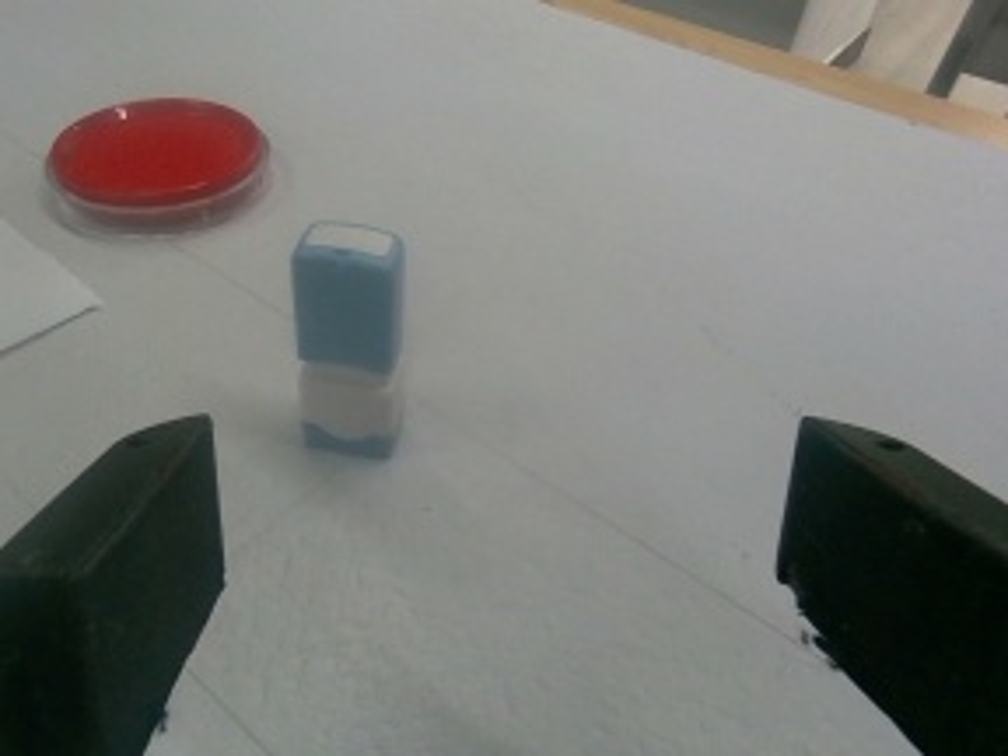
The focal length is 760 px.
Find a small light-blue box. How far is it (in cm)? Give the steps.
Location: (348, 253)
Opposite edges: (344, 364), (349, 224)
Size in pixels = √((349 − 344)² + (364 − 224)²) = 140 px
Actual size ≈ 3.2 cm
Distance from the camera = focal length × actual size / size in pixels = 760 × 3.2 / 140 = 17.4 cm
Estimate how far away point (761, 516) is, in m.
0.193
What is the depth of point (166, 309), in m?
0.240
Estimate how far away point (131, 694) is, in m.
0.071
